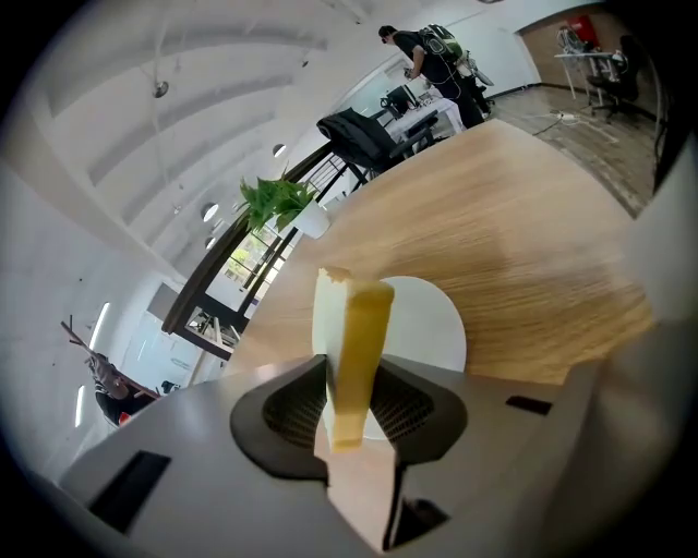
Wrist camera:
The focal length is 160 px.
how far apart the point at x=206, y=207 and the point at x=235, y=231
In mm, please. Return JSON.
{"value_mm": 3902}
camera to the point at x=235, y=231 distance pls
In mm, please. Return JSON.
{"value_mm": 645}
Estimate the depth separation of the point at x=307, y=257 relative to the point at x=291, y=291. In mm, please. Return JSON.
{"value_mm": 68}
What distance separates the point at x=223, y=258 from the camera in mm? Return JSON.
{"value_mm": 604}
